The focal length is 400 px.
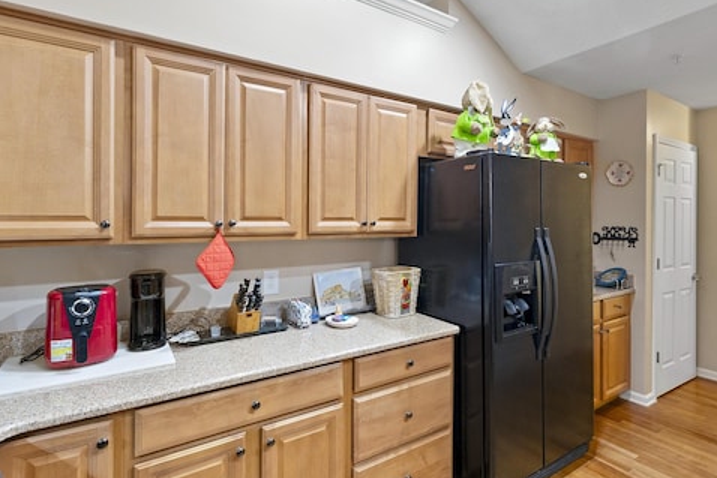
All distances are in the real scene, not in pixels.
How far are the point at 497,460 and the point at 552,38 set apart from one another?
2464mm

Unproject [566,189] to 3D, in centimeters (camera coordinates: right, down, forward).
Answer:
(119, -28, 218)

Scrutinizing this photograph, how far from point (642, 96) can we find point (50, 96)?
12.1ft

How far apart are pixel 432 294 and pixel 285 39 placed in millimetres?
1489

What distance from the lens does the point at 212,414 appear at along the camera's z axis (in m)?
1.45

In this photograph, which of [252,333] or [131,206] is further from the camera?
[252,333]

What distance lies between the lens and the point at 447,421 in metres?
2.02

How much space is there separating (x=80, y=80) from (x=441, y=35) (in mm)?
1835

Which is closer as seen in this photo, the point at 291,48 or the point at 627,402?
the point at 291,48

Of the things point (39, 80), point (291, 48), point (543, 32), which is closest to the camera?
point (39, 80)

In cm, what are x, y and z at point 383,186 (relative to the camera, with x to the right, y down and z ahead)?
(14, -29, 216)

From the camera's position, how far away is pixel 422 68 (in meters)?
2.27

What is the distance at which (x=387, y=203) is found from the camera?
218 centimetres

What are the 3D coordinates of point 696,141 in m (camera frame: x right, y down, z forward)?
(3.17, -0.91, 3.45)

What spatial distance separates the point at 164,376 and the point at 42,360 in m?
0.53

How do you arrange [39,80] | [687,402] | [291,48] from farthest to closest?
1. [687,402]
2. [291,48]
3. [39,80]

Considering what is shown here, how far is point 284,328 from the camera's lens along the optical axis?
203 centimetres

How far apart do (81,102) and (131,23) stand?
35 centimetres

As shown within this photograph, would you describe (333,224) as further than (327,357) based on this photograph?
Yes

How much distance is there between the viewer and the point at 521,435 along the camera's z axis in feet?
6.63

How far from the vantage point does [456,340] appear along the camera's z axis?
208 centimetres

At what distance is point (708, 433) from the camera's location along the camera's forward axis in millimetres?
2553

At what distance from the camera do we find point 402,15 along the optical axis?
2.19m
